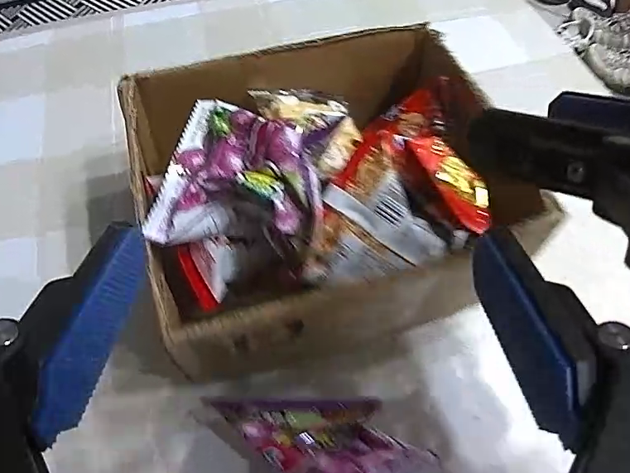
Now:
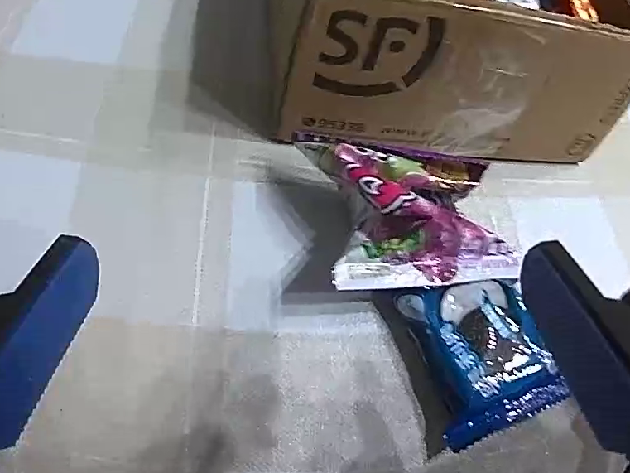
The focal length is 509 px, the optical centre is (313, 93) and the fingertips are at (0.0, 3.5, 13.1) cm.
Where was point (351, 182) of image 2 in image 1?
[257, 452]
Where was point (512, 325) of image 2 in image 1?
out of view
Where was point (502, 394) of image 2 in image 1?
out of view
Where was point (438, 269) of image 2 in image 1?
out of view
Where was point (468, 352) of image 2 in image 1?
out of view
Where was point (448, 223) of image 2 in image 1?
[351, 462]
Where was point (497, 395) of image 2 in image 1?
out of view
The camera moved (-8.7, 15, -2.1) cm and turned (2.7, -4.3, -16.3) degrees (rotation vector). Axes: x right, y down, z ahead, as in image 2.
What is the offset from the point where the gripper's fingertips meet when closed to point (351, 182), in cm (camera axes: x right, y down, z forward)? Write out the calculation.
Match in image 1: (257, 452)
Lens distortion: too large to triangulate
Depth by eye: about 24.9 cm
Right of the camera = (x - centre x) * depth / focal length = (351 - 313) * 24.9 / 509 = 1.9 cm
Down from the camera = (y - centre y) * depth / focal length = (182 - 93) * 24.9 / 509 = 4.4 cm
Offset = (right, down, depth) - fingertips = (1.9, 4.4, 24.9) - (0.0, 3.5, 13.1) = (1.9, 0.9, 11.8) cm
Between the fingers? no
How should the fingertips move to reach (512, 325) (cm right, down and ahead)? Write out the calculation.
Match in image 1: out of view, so can't triangulate
Depth by eye: about 21.1 cm
Right of the camera: about 9.5 cm
Down from the camera: about 11.0 cm
Offset = (right, down, depth) - fingertips = (9.5, 11.0, 21.1) - (0.0, 3.5, 13.1) = (9.5, 7.5, 8.0) cm
Between the fingers? no
